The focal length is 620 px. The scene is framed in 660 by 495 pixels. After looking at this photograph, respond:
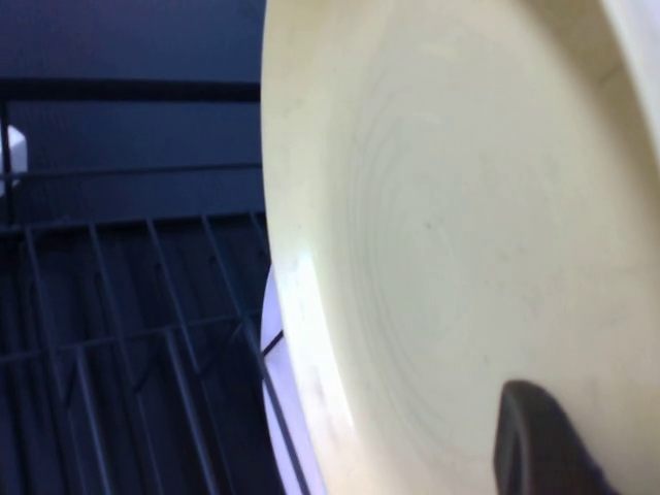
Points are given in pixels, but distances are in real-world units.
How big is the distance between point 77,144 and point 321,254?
0.21 m

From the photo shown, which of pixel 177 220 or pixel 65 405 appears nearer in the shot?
pixel 65 405

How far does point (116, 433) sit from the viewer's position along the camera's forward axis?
263 mm

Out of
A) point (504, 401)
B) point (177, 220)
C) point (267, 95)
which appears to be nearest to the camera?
point (504, 401)

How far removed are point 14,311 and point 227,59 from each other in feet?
0.73

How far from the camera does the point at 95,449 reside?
256mm

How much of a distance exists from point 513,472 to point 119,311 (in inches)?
9.01

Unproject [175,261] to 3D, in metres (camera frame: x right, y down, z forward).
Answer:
(-0.076, 0.000, 0.314)

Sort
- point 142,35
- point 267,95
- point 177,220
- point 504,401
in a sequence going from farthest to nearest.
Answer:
point 142,35 > point 177,220 > point 267,95 > point 504,401

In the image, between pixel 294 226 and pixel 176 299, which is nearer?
pixel 294 226

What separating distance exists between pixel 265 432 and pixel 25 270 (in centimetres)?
13.4

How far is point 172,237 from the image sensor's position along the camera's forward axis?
32.3cm

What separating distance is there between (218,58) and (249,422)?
249 millimetres

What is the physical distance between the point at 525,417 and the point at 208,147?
0.31m

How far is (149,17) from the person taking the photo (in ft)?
1.37

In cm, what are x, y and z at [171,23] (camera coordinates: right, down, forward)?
(-10.4, -15.9, 42.2)

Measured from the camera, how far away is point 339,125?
189mm

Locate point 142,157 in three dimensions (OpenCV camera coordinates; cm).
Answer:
(-10.5, -5.9, 35.7)

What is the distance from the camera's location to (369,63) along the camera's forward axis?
0.17m

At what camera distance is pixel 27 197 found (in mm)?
318

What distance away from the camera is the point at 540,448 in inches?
3.53

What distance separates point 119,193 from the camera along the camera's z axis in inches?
13.22

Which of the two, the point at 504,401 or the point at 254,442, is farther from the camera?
the point at 254,442
